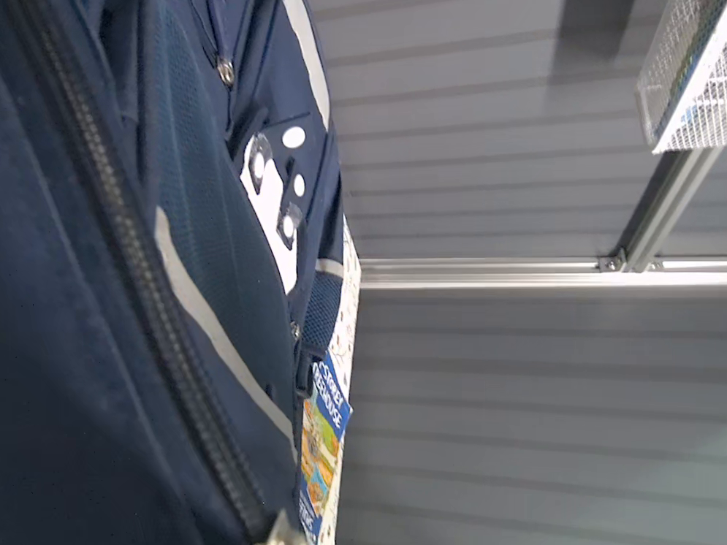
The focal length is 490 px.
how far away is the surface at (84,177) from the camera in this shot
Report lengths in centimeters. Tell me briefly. Around 7.2cm.
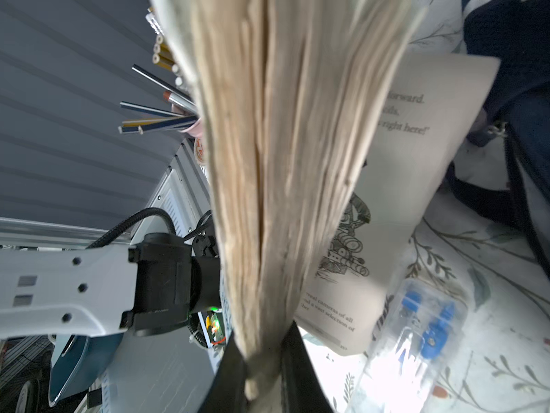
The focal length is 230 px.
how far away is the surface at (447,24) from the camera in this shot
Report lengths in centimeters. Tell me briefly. Around 21.4cm.
